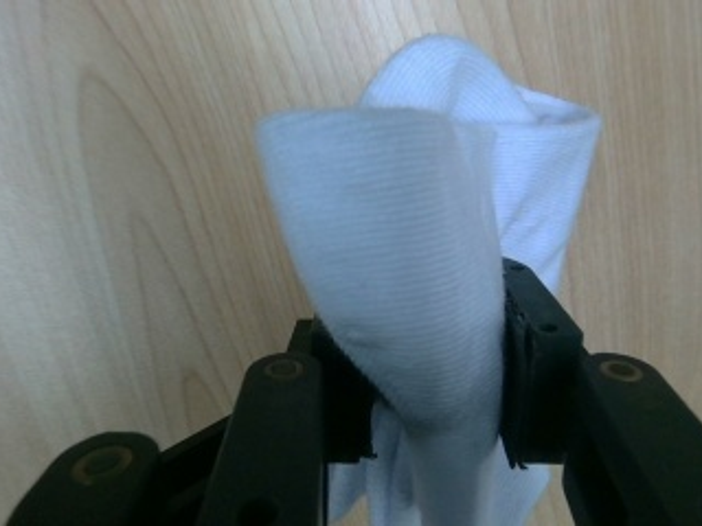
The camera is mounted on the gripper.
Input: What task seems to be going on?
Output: gripping a piece of fabric
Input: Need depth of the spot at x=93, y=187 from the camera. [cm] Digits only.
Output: 13.9
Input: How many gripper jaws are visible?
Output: two
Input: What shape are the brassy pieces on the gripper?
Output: round
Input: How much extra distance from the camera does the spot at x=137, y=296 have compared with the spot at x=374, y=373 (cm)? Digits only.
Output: 6.5
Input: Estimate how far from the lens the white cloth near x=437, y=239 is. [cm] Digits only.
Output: 7.2
